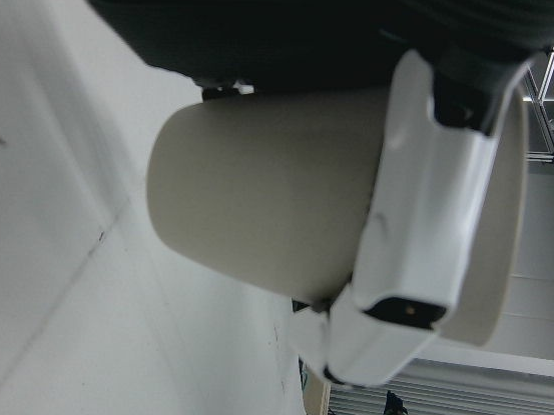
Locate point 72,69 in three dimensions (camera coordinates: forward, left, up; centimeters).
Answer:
(25.8, 11.4, 7.7)

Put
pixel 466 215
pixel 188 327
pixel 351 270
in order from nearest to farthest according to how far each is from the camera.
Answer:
pixel 466 215 → pixel 351 270 → pixel 188 327

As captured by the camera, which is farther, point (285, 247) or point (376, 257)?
point (285, 247)

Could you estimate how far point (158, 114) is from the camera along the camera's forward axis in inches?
14.07

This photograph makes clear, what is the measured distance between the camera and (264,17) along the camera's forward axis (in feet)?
0.256

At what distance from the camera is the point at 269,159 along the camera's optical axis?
0.114m

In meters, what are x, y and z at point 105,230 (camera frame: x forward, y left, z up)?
(0.300, 0.111, -0.015)

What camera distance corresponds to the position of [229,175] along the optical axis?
0.120m

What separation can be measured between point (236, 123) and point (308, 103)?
21 millimetres

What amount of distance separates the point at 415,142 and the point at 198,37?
0.043m

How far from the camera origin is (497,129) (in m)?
0.074

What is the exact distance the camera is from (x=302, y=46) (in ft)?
0.279

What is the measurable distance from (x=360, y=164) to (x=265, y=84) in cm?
2.7

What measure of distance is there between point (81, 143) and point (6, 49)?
69 millimetres

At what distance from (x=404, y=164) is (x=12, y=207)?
209 millimetres

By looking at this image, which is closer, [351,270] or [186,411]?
[351,270]

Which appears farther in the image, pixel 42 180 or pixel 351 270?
pixel 42 180

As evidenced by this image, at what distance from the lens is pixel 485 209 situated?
9.2 centimetres

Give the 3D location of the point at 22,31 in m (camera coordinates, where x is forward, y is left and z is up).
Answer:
(0.221, 0.122, 0.085)

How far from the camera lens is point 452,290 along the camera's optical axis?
79 mm

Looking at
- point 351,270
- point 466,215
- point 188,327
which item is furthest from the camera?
point 188,327

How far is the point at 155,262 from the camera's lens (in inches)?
14.62

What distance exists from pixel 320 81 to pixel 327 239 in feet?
0.116
